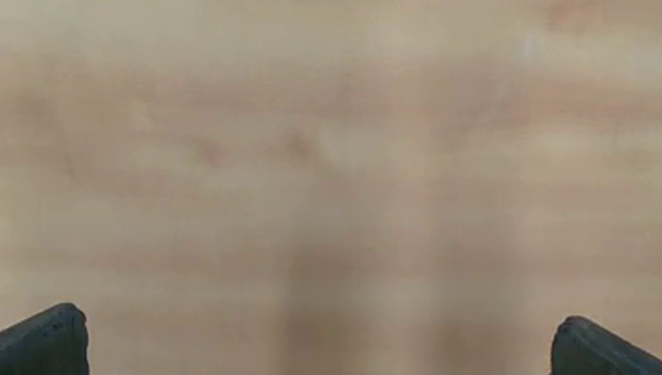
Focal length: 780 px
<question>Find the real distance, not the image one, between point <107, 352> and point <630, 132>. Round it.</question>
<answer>roughly 7 inches</answer>
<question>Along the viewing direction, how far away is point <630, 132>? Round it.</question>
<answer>It's 10 inches away.</answer>
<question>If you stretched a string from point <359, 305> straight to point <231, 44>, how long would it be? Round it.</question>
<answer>Approximately 4 inches.</answer>
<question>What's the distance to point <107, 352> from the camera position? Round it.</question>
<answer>It's about 9 inches away.</answer>
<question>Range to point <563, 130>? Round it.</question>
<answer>10 inches.</answer>
